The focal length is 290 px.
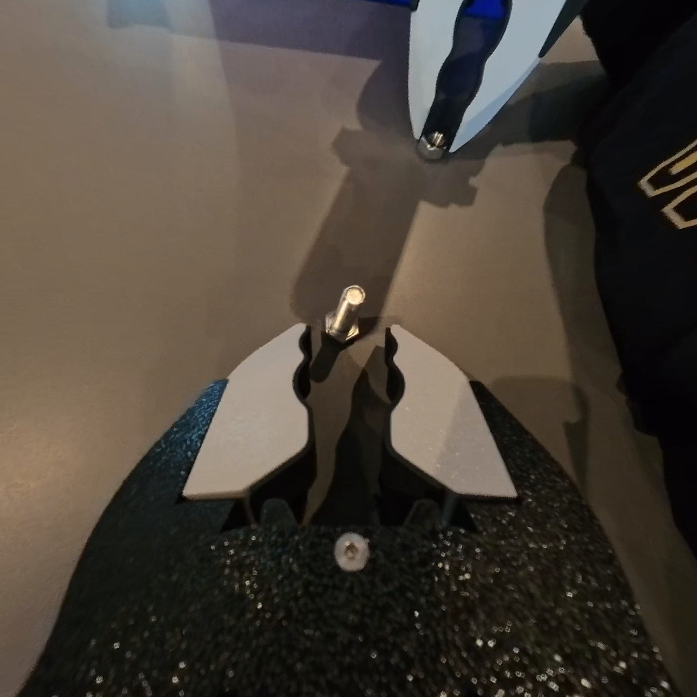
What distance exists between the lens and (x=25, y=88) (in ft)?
0.520

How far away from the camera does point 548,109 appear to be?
23.3 cm

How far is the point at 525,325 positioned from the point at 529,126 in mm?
168

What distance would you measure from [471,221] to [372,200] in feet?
0.214

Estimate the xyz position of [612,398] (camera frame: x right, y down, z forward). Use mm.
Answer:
(151, 29, 167)

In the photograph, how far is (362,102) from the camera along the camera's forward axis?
0.657 feet

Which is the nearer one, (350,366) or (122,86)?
(350,366)

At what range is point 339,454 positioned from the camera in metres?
0.134

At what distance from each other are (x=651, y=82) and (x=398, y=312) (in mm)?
196

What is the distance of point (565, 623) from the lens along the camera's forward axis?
0.042m

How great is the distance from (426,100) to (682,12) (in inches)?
6.12

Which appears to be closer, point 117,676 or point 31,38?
point 117,676

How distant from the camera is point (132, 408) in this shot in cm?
12.4

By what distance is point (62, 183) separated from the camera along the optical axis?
0.147 m

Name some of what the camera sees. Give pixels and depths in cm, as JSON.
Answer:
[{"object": "silver bolt", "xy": [345, 318], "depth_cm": 12.7}, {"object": "tan table", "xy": [151, 264], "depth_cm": 14.4}, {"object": "nut", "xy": [433, 145], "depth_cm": 18.7}]

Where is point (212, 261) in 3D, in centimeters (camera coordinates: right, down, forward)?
(-7.0, -4.4, 15.0)

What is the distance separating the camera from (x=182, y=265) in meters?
0.146

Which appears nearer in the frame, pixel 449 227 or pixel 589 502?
pixel 589 502
